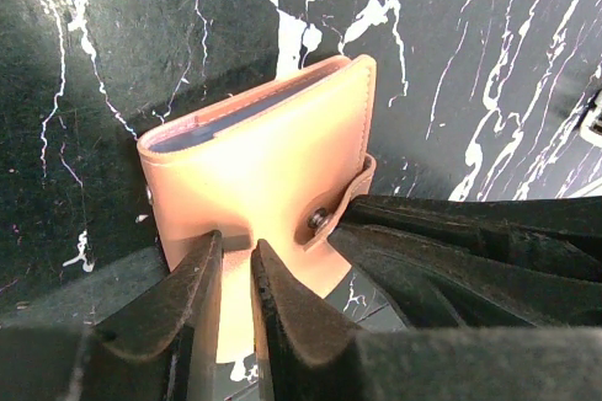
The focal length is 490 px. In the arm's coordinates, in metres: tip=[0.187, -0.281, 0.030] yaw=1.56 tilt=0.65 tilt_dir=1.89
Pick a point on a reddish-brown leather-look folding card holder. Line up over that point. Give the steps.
Reddish-brown leather-look folding card holder: pixel (268, 162)
Going straight down, the gripper lands at: (233, 245)
Gap right in the picture: about 0.012 m
Gap up in the picture: about 0.027 m
Picture right, in the arm's axes = (cos(yaw), sin(yaw)) = (cos(1.56), sin(1.56)) = (0.011, 1.000)
Picture up, in the arm's axes = (-sin(yaw), cos(yaw)) = (-1.000, 0.011)
Move = gap right * picture right + gap up * picture up = 0.012 * (0.011, 1.000) + 0.027 * (-1.000, 0.011) = (-0.027, 0.012) m
New position = tip + move = (0.187, -0.281) + (-0.027, 0.012) = (0.160, -0.269) m
Distance to move = sqrt((-0.027)^2 + 0.012^2) = 0.030 m
Lined up before moving (within 0.02 m)? 0.030 >= 0.02, so no
